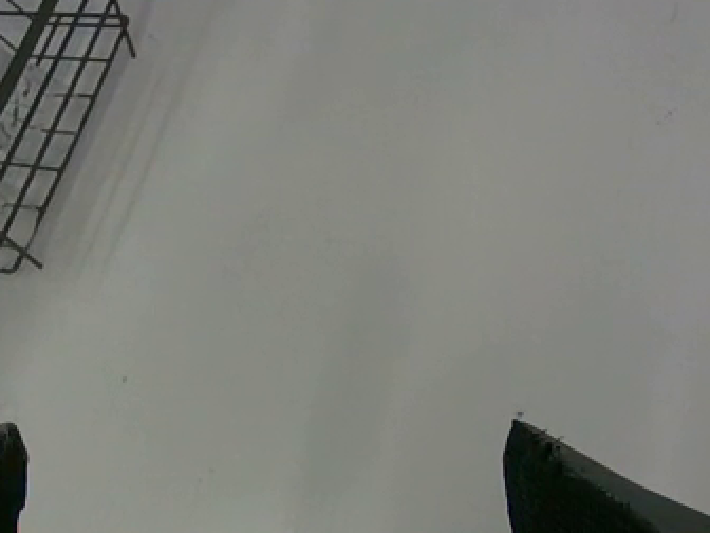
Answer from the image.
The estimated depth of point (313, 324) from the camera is 0.470 m.
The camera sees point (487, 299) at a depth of 0.453 m.
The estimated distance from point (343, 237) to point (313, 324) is 0.056 m.
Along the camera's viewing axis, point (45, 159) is 0.577 m out.
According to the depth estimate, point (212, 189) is 0.530 m from the camera.
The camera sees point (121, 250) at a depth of 0.526 m.
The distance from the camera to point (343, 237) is 0.491 m.
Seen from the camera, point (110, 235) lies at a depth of 0.534 m.
